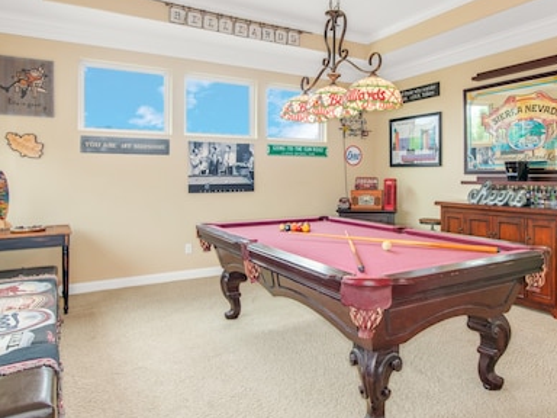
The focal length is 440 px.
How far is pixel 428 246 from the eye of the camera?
263 centimetres

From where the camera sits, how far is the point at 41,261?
4770mm

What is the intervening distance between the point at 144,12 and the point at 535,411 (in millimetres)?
4450

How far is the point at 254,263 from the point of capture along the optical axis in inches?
107

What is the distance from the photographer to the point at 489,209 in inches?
153

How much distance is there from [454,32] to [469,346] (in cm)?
306

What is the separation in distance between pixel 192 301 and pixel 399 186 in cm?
308

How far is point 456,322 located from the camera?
3.47 metres

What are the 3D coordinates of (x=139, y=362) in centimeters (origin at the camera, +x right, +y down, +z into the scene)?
(-86, 97, 308)

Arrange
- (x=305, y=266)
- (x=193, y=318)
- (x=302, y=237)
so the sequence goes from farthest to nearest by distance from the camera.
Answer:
(x=193, y=318) → (x=302, y=237) → (x=305, y=266)

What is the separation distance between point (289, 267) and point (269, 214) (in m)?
3.43

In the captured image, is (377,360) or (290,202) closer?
(377,360)

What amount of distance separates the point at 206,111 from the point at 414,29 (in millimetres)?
2585

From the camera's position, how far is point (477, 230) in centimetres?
403

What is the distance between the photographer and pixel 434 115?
5.17 m

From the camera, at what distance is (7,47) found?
449 centimetres

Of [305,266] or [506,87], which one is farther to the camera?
[506,87]

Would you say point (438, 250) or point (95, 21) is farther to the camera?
point (95, 21)

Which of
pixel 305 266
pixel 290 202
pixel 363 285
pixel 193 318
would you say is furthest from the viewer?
pixel 290 202

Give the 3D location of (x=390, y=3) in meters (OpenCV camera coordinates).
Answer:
(1.16, -2.11, 4.27)

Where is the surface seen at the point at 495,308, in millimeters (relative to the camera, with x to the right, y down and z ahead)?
(1146, 525, 2216)

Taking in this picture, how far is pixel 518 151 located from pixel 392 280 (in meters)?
3.15

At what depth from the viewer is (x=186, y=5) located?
4501 mm
